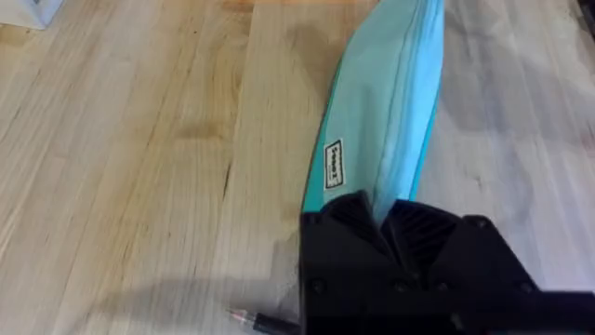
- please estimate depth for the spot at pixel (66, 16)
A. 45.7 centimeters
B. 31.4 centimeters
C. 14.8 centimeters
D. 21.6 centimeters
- B. 31.4 centimeters
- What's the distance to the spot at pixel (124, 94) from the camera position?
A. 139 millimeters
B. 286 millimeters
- B. 286 millimeters
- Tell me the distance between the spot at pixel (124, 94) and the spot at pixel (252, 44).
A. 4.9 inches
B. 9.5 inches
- A. 4.9 inches
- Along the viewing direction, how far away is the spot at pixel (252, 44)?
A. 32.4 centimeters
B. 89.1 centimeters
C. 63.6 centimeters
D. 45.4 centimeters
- A. 32.4 centimeters
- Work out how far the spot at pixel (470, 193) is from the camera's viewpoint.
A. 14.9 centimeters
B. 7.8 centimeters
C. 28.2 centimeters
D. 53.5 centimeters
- C. 28.2 centimeters
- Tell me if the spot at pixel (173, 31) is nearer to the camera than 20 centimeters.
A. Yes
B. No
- B. No
